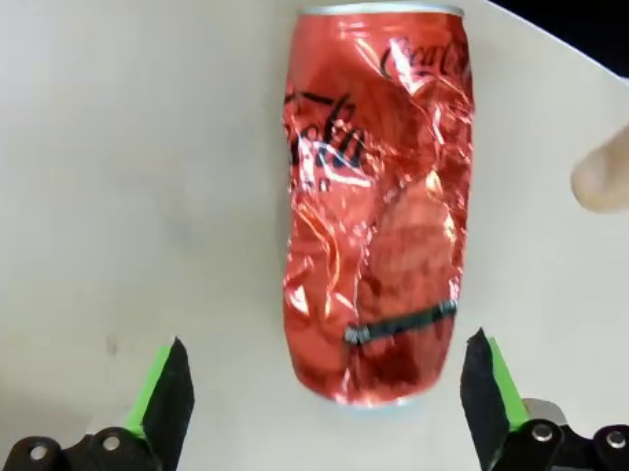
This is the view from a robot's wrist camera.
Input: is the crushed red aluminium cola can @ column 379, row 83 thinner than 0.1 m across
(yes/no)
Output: Yes.
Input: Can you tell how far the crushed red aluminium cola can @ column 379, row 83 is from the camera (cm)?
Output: Approximately 12.6 cm.
